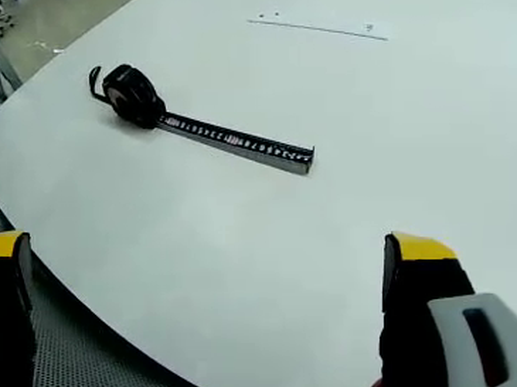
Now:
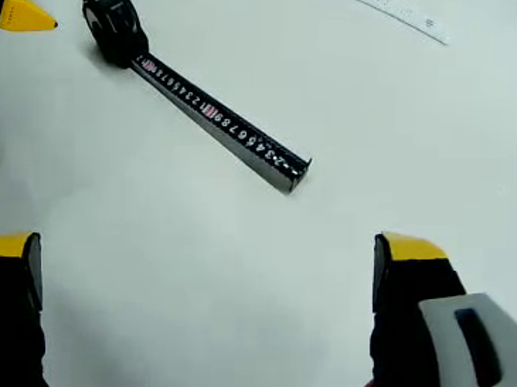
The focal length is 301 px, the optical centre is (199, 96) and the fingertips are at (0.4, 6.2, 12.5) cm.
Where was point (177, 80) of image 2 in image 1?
[199, 125]
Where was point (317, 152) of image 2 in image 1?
[316, 144]
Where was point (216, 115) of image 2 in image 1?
[238, 141]
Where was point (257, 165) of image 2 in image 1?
[278, 163]
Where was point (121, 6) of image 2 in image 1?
[141, 80]
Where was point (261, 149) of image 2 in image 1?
[278, 152]
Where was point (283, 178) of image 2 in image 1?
[300, 165]
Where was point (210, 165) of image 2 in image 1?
[245, 175]
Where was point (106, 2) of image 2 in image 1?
[128, 79]
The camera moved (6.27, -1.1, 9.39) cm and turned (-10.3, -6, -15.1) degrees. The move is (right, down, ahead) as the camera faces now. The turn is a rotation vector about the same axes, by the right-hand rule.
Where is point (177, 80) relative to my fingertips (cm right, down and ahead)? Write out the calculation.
Match in image 1: (199, 125)
Lens distortion: small
Without the rotation = (199, 125) rotated by (10.3, 6, 15.1) degrees = (230, 74)
Shift in x = 230 - 177 = 53 px
Pixels from centre = 230 - 199 = 31 px
Depth = (focal length · move right - pixels from centre · move ahead) / shift = (301 · 6.27 - 31 · 9.39) / 53 = (1887.27 - 291.09) / 53 = 1596.18 / 53 = 30.1 cm
Right of the camera = (x - centre x) · depth / focal length = (177 - 199) · 30.1 / 301 = -2.2 cm
Down from the camera = (y - centre y) · depth / focal length = (80 - 96) · 30.1 / 301 = -1.6 cm
Offset = (right, down, depth) - fingertips = (-2.2, -1.6, 30.1) - (0.4, 6.2, 12.5) = (-2.6, -7.8, 17.6) cm
Between the fingers? no
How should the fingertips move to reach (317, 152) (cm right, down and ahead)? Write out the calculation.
Match in image 1: (316, 144)
Lens distortion: too large to triangulate
Depth by eye ≈ 24.4 cm
Right of the camera ≈ 10.3 cm
Down from the camera ≈ 4.8 cm
Offset = (right, down, depth) - fingertips = (10.3, 4.8, 24.4) - (0.4, 6.2, 12.5) = (9.9, -1.4, 11.9) cm
Between the fingers? no
